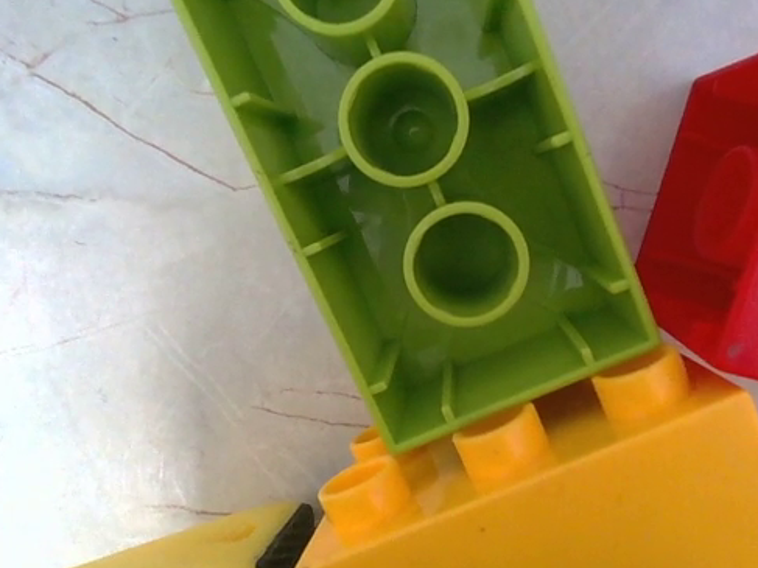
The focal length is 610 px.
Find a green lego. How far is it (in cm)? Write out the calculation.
Pixel: (375, 56)
Opposite edges: (263, 191), (558, 72)
Size in the image = √((558 - 263)² + (191 - 72)²) = 318 px
Physical size ≈ 3.1 cm
Distance = focal length × physical size / size in the image = 610 × 3.1 / 318 = 5.9 cm
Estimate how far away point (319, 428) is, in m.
0.090
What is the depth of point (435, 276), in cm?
7.8
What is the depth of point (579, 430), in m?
0.064
